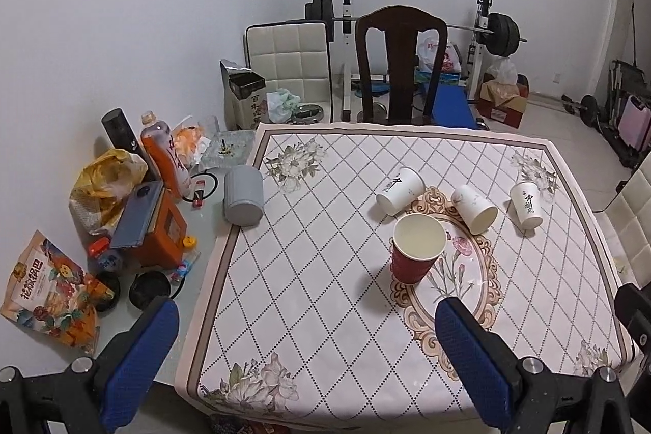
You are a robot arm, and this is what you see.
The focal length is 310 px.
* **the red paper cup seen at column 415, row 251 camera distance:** 17.7 inches.
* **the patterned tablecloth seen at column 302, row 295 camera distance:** 21.0 inches.
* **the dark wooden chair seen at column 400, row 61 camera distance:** 49.1 inches.
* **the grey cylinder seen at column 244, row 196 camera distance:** 23.8 inches.
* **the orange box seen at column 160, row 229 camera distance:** 21.0 inches.
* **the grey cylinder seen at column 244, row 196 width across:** 3.2 inches.
